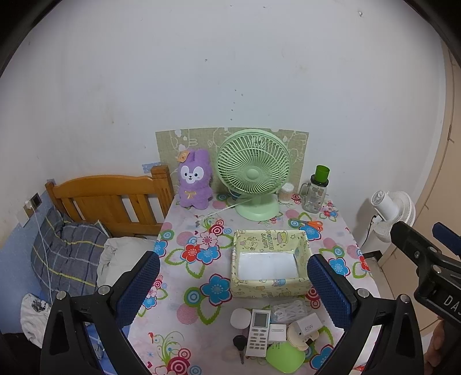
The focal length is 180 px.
Does `assert z(the green fan) >= z(the white remote)` pass, with z the distance along the camera's optical axis?
Answer: yes
To stretch a string straight from the camera to one object, which needs the shorter string, the green fan or the white remote?
Answer: the white remote
In a Cartesian frame with y pointing up over the image, would subtracting the y of the white remote from the y of the green fan give a negative or positive number?
Answer: positive
With y measured upward from the image's bottom edge, which of the green fan or the white remote comes first when sorting by y ascending?
Answer: the white remote
